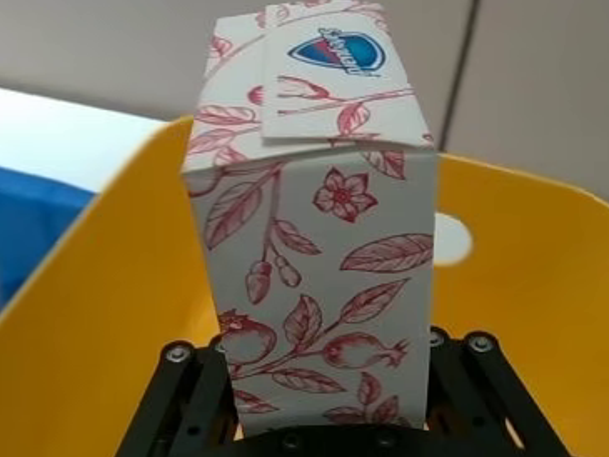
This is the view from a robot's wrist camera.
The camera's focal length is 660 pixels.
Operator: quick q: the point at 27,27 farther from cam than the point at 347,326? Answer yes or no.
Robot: Yes
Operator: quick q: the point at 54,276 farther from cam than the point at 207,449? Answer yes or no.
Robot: Yes
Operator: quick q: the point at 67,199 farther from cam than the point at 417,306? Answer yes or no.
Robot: Yes
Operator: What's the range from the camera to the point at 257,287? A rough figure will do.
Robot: Roughly 0.11 metres
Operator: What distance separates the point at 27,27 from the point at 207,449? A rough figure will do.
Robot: Roughly 0.41 metres
